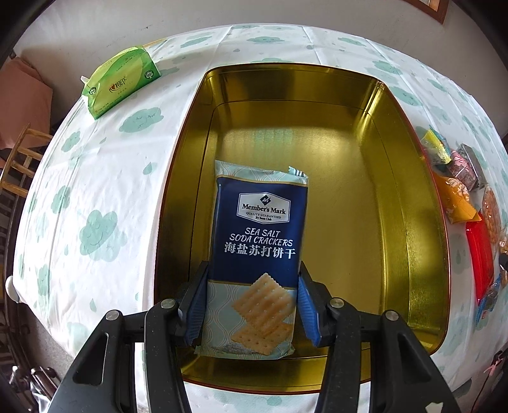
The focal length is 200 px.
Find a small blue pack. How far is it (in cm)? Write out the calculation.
Pixel: (260, 205)
Edges: (210, 258), (299, 266)
Apparent size = sqrt((299 - 210)^2 + (266 - 258)^2) = 89 px
Physical size ≈ 4.9 cm
Depth = focal length * physical size / apparent size = 200 * 4.9 / 89 = 11.0 cm
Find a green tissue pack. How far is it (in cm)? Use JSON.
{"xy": [131, 69], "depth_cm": 19.2}
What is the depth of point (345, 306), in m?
0.072
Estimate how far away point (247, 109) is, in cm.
18.2
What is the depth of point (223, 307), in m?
0.100
